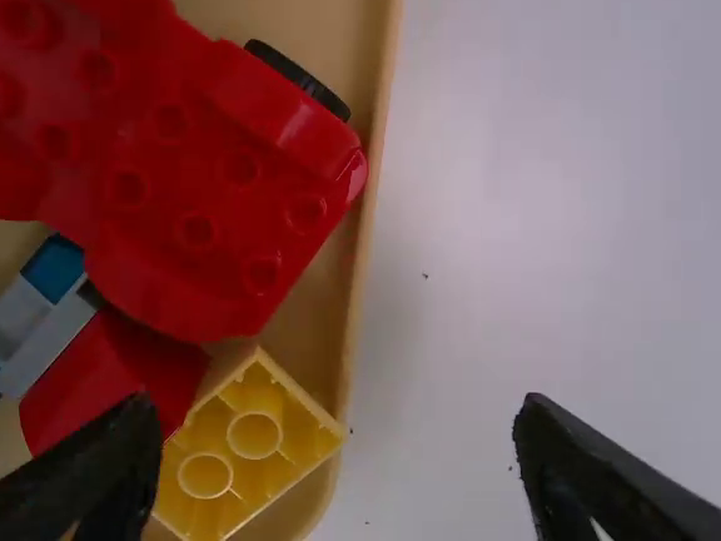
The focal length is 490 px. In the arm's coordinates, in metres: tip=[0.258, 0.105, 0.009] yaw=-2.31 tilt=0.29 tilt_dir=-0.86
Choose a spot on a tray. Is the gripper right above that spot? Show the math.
Tray: pixel (373, 170)
Where the gripper would land: (328, 348)
Offset right in the image ≈ 0.011 m
Offset up in the image ≈ 0.048 m
Image right, in the arm's axes = (cos(yaw), sin(yaw)) = (cos(-2.31), sin(-2.31)) = (-0.674, -0.739)
Image up, in the arm's axes = (-sin(yaw), cos(yaw)) = (0.739, -0.674)
Move = offset right × image right + offset up × image up = 0.011 × (-0.674, -0.739) + 0.048 × (0.739, -0.674) = (0.028, -0.040) m
New position = tip + move = (0.258, 0.105) + (0.028, -0.040) = (0.286, 0.065) m
Distance to move = √(0.028² + (-0.040)²) = 0.049 m
Lined up (within 0.02 m)? 0.049 ≥ 0.02, so no
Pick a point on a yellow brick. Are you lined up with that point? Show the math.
Yellow brick: pixel (248, 442)
Where the gripper would land: (328, 348)
Offset right in the image ≈ -0.020 m
Offset up in the image ≈ -0.015 m
Image right, in the arm's axes = (cos(yaw), sin(yaw)) = (cos(-2.31), sin(-2.31)) = (-0.674, -0.739)
Image up, in the arm's axes = (-sin(yaw), cos(yaw)) = (0.739, -0.674)
Move = offset right × image right + offset up × image up = -0.020 × (-0.674, -0.739) + (-0.015) × (0.739, -0.674) = (0.002, 0.025) m
New position = tip + move = (0.258, 0.105) + (0.002, 0.025) = (0.260, 0.130) m
Distance to move = √(0.002² + 0.025²) = 0.025 m
Lined up (within 0.02 m)? 0.025 ≥ 0.02, so no
